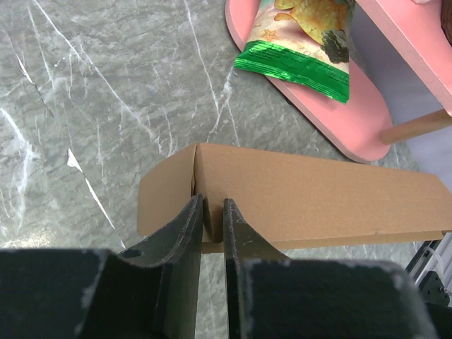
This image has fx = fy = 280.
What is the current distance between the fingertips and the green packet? The distance from the fingertips to the green packet is 0.31 meters.
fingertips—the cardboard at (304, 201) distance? Measured at the fingertips, my distance to the cardboard is 0.06 meters.
